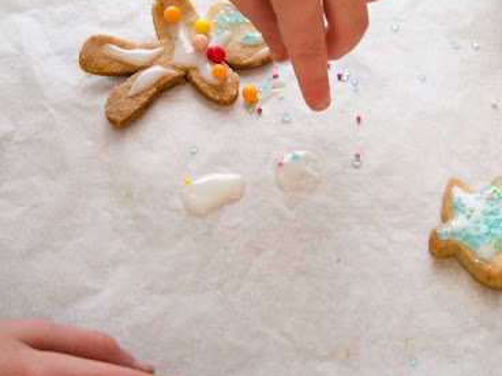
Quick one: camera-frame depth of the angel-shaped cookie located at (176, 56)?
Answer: 62.5 cm
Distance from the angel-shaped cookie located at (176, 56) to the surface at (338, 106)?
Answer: 8.1 cm
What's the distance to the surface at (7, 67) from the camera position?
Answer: 62.8 cm
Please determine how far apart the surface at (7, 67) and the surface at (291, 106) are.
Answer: 13.7 cm
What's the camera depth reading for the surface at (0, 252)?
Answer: 57.9 cm
